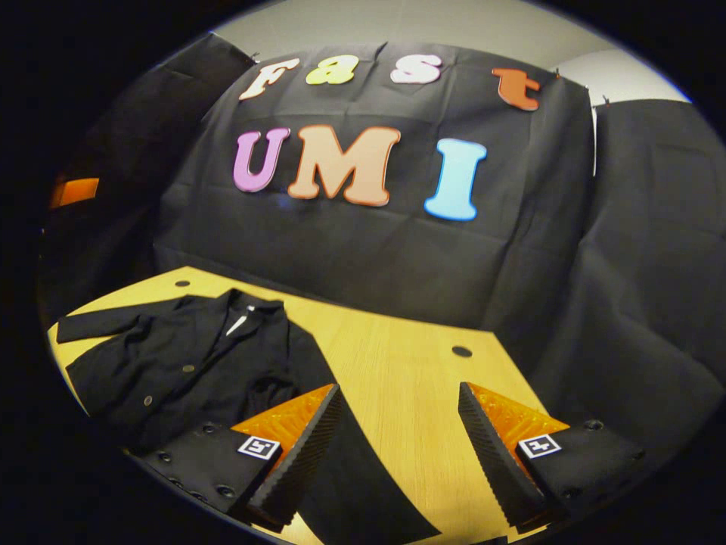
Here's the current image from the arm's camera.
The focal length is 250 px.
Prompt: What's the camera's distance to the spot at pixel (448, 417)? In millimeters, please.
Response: Its depth is about 281mm.

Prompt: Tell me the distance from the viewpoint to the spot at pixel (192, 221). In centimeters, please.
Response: Around 103.1cm.

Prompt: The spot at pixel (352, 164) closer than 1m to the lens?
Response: yes

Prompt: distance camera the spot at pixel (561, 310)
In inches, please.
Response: Roughly 26.0in from the viewpoint.

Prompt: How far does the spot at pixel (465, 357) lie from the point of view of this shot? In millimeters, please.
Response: I'd say 458mm.

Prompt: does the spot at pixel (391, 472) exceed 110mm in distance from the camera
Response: yes

